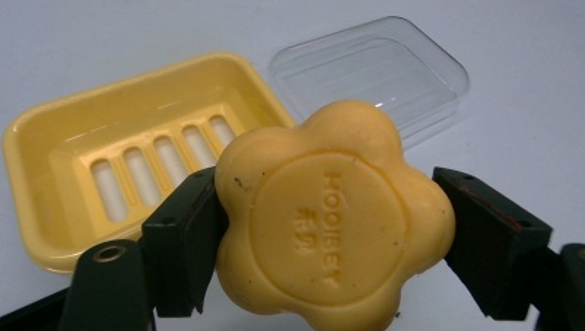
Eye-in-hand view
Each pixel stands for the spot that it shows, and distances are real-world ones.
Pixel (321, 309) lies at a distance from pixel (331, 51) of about 22.5 cm.
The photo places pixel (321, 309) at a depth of 7.0 cm.
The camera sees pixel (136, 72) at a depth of 22.7 cm.
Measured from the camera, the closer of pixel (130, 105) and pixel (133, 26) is pixel (130, 105).
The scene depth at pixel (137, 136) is 18.7 cm.
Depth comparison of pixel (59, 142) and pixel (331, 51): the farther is pixel (331, 51).
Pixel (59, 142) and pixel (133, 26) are 12.9 cm apart.
